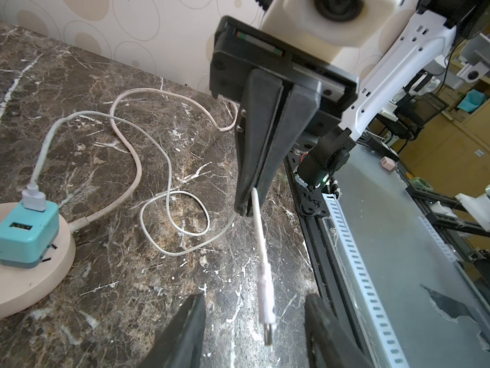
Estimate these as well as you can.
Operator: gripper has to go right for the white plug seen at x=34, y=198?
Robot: no
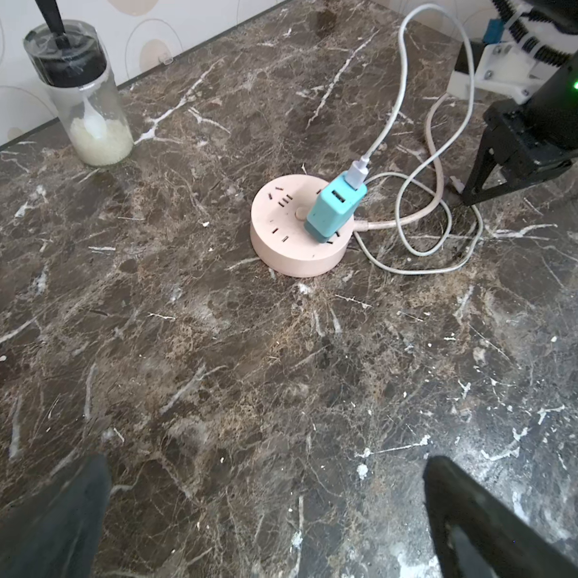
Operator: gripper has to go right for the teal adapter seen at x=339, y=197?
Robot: yes
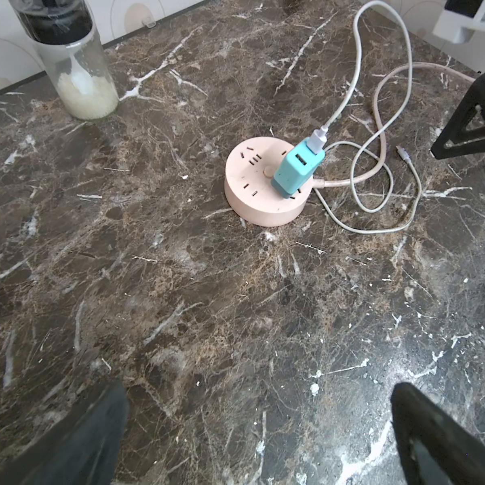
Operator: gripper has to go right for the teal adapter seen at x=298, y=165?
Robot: yes
